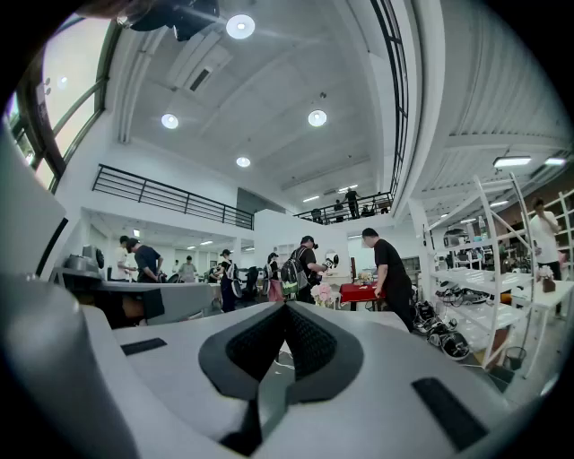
### the camera and the spot at (290, 177) more than 20 m apart?
no

### What depth would a depth sensor at the camera report for the flowers near (320, 291)?
~0.71 m

### Work out how far the spot at (185, 220) is from the flowers near (320, 291).
~4.56 m

### Which of the spot at (187, 148) and the spot at (382, 186) is the camera farther from?
the spot at (382, 186)

### is the spot at (185, 220) more distant from the lens than the spot at (256, 226)
no

### I want to know how far the spot at (209, 186) is from the camera.
~4.66 m

### how far is it the spot at (382, 186) to the spot at (403, 177)
~5.39 m

